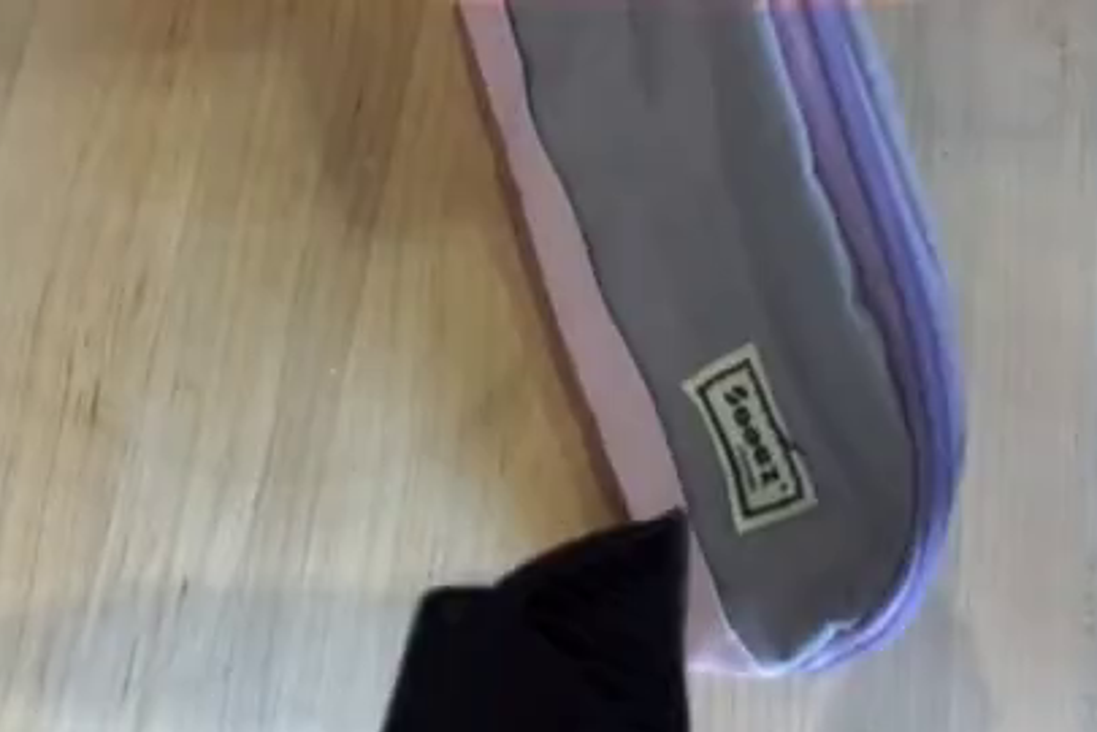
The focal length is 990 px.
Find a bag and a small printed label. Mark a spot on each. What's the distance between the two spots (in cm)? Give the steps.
Bag: at (721, 201), depth ≈ 21.7 cm
Small printed label: at (770, 483), depth ≈ 22.1 cm
Difference across the image ≈ 6.3 cm
Depth difference = 22.1 − 21.7 = 0.4 cm
Total distance = √(difference across the image² + depth difference²) = √(6.3² + 0.4²) = 6.3 cm
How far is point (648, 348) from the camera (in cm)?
24.5
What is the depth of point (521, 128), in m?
0.268
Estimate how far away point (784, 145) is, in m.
0.201
